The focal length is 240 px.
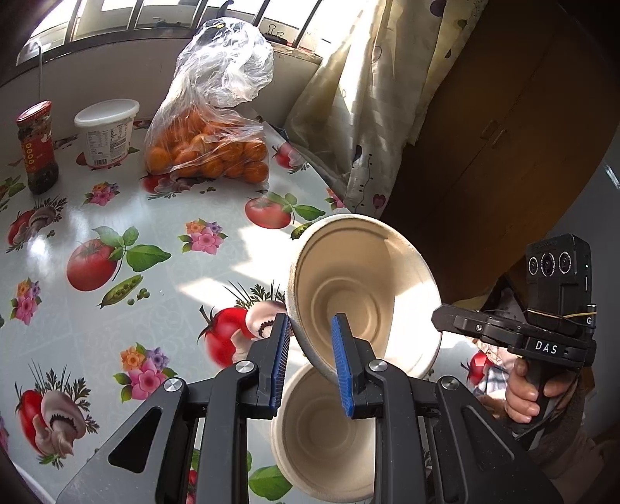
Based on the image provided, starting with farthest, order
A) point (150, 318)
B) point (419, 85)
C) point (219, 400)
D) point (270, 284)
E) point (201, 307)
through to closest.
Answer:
point (419, 85), point (270, 284), point (201, 307), point (150, 318), point (219, 400)

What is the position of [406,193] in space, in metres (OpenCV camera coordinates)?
(0.408, -0.279, 0.904)

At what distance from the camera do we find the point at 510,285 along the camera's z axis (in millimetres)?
966

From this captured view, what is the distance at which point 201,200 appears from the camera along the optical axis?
30.0 cm

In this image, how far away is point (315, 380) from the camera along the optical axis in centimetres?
18.1

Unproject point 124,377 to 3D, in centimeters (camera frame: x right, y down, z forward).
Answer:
(-15.7, 10.0, 14.0)

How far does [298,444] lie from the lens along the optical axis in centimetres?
15.6

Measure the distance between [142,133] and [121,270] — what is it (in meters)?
0.340

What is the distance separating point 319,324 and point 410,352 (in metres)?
0.074

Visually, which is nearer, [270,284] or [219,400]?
[219,400]

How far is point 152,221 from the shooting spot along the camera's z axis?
245 mm

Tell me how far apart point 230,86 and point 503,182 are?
88.5 centimetres

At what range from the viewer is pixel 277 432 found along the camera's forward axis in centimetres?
12.6

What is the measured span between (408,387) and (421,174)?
960 millimetres

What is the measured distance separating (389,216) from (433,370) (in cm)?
81.3

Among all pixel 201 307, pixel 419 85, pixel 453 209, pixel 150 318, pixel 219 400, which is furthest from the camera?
pixel 453 209

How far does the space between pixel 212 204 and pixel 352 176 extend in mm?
391

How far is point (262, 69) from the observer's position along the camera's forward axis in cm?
21.0

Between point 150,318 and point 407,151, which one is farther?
point 407,151

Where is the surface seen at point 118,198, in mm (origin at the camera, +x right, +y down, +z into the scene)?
(-258, -84, 239)

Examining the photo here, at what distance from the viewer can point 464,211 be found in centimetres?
75.8

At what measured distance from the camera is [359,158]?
553 millimetres
